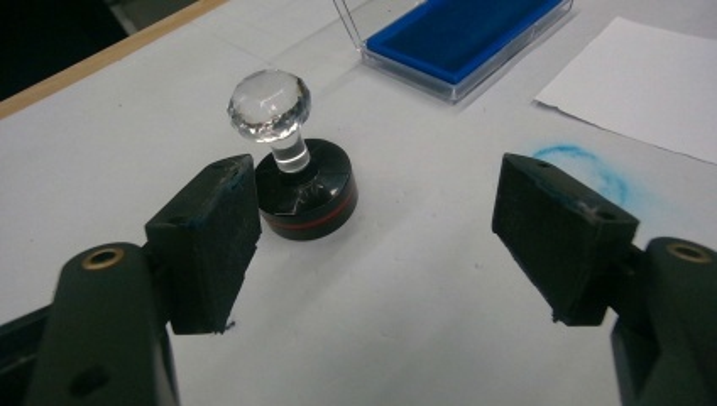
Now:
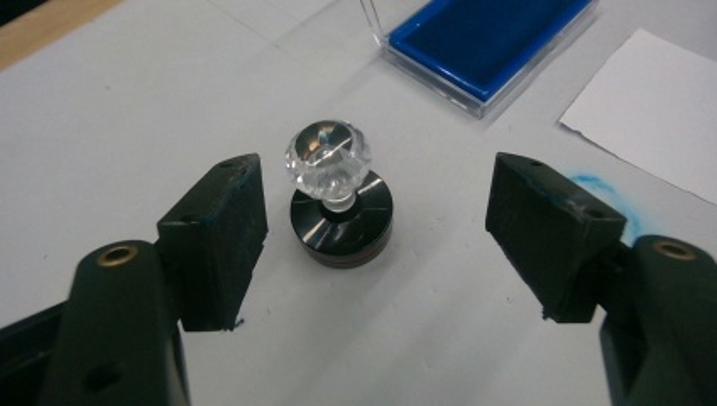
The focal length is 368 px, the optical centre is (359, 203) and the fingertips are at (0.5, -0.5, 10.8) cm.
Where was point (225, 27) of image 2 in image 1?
[228, 54]
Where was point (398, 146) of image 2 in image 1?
[370, 132]
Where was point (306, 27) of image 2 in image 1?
[298, 48]
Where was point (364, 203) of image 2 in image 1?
[321, 167]
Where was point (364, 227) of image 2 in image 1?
[320, 189]
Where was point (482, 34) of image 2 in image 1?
[457, 33]
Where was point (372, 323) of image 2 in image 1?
[328, 293]
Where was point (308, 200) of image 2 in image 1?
[269, 169]
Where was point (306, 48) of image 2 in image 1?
[295, 62]
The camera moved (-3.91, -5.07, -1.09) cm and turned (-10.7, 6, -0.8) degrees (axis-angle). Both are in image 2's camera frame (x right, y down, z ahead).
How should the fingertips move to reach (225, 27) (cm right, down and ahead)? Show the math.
Match in image 1: (228, 54)
Lens distortion: small
Without the rotation = (228, 54) rotated by (10.7, -6, 0.8) degrees = (169, -46)
Parallax in y = -46 − 27 = -73 px
Pixels from centre = -46 − 203 = -249 px
Depth = (focal length × move down − pixels from centre × move ahead) ÷ parallax = (368 × (-5.07) − (-249) × (-1.09)) ÷ (-73) = (-1865.76 − 271.41) ÷ (-73) = -2137.17 ÷ (-73) = 29.3 cm
Right of the camera = (x − centre x) × depth ÷ focal length = (225 − 359) × 29.3 ÷ 368 = -10.7 cm
Down from the camera = (y − centre y) × depth ÷ focal length = (27 − 203) × 29.3 ÷ 368 = -14.0 cm
Offset = (right, down, depth) − fingertips = (-10.7, -14.0, 29.3) − (0.5, -0.5, 10.8) = (-11.2, -13.5, 18.5) cm
Would closing now pinch that exact spot? no
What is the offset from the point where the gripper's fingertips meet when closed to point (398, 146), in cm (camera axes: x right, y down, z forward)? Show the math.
Match in image 1: (370, 132)
Lens distortion: small
Without the rotation = (370, 132) rotated by (10.7, -6, 0.8) degrees = (332, 57)
Parallax in y = 57 − 146 = -89 px
Pixels from centre = 57 − 203 = -146 px
Depth = (focal length × move down − pixels from centre × move ahead) ÷ parallax = (368 × (-5.07) − (-146) × (-1.09)) ÷ (-89) = (-1865.76 − 159.14) ÷ (-89) = -2024.9 ÷ (-89) = 22.8 cm
Right of the camera = (x − centre x) × depth ÷ focal length = (398 − 359) × 22.8 ÷ 368 = 2.4 cm
Down from the camera = (y − centre y) × depth ÷ focal length = (146 − 203) × 22.8 ÷ 368 = -3.5 cm
Offset = (right, down, depth) − fingertips = (2.4, -3.5, 22.8) − (0.5, -0.5, 10.8) = (1.9, -3.0, 12.0) cm
Would closing now pinch that exact spot? no
